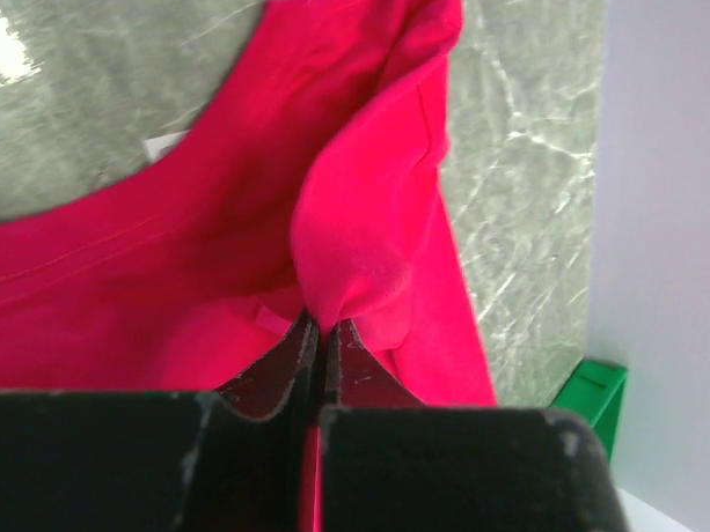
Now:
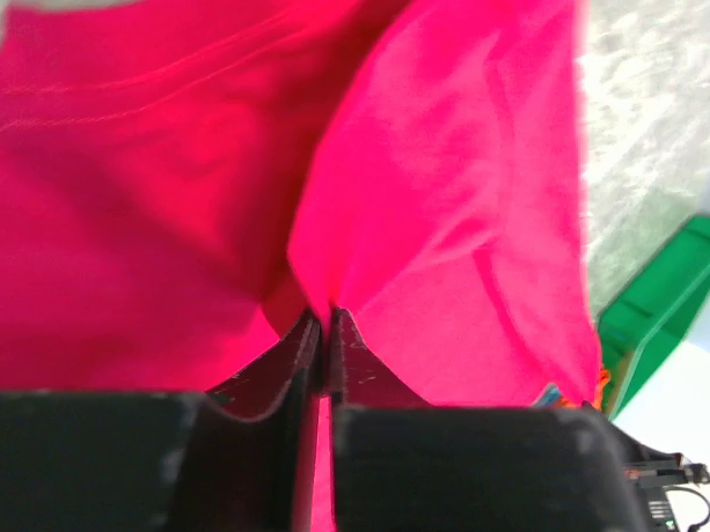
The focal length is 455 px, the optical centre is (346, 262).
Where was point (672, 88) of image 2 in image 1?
[510, 269]
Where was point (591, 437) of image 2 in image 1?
on the gripper
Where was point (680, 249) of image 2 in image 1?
[574, 394]
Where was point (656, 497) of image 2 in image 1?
out of view
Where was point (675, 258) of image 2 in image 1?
[571, 404]
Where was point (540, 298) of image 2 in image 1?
hidden
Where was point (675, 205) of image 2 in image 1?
[558, 355]
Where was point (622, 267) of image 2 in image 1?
hidden
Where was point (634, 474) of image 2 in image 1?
out of view
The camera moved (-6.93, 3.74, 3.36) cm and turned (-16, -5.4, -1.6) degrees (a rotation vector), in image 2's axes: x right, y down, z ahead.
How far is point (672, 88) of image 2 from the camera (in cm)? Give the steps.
Same point in image 1: (510, 269)
Lens distortion: small
Corrected for the turn = (510, 269) rotated by (16, 5.4, 1.6) degrees = (569, 142)
Shift in x = 569 − 672 = -103 px
Pixels from centre = 569 − 346 = 223 px
Depth = (focal length × move right − pixels from centre × move ahead) / shift = (455 × (-6.93) − 223 × 3.36) / (-103) = (-3153.15 − 749.28) / (-103) = -3902.43 / (-103) = 37.9 cm
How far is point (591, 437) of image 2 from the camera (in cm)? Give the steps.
Same point in image 1: it moves with the camera, so can't triangulate
Depth ≈ 3.2 cm
